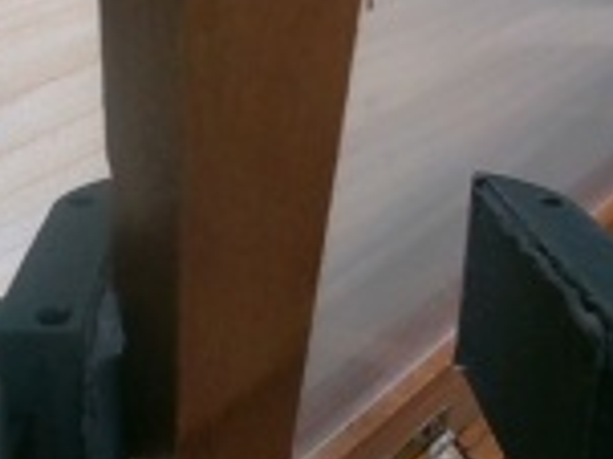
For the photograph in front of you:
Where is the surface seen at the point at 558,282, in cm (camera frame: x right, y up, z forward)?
(2.1, -0.4, 7.6)

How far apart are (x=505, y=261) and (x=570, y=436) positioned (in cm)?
1.8

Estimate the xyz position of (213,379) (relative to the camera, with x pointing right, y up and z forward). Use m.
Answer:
(-0.008, -0.012, 0.073)

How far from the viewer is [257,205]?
0.213ft

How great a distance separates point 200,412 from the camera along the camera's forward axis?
74 millimetres

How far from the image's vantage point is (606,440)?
0.071 m

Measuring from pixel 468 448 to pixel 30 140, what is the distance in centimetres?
12.1

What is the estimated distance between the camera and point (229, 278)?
6.7cm

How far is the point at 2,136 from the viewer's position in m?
0.195

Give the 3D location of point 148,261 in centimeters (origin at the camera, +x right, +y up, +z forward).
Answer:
(-1.2, -0.2, 6.6)

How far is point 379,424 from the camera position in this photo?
109 millimetres

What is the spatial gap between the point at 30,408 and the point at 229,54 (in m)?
0.035

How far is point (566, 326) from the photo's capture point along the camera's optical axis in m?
0.074

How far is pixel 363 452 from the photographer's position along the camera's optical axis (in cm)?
10.8

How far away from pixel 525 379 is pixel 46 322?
42 millimetres

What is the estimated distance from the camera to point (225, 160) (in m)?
0.060
